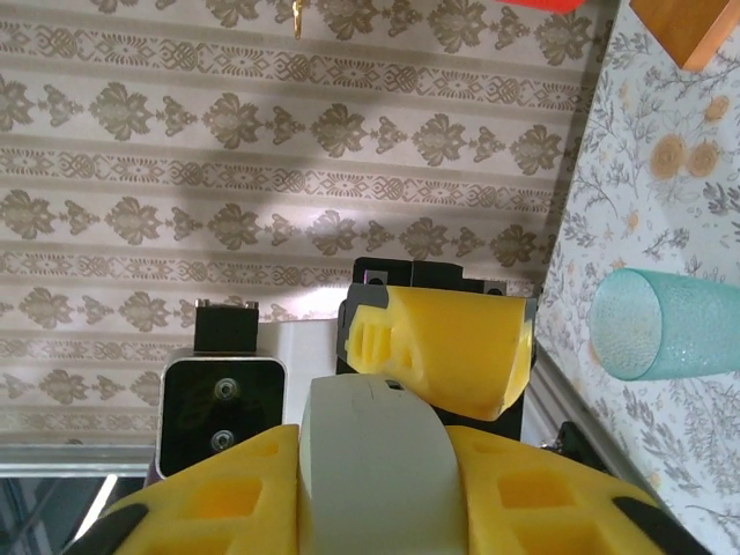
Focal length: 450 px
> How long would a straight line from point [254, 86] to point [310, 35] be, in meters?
Best guess: 0.09 m.
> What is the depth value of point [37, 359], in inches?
It's 27 in away.
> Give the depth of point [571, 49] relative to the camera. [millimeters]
572 mm or so.
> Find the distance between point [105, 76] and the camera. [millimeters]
Estimated at 541 mm.
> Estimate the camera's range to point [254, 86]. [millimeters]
I'd say 560 mm.
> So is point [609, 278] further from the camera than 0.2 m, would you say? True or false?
true
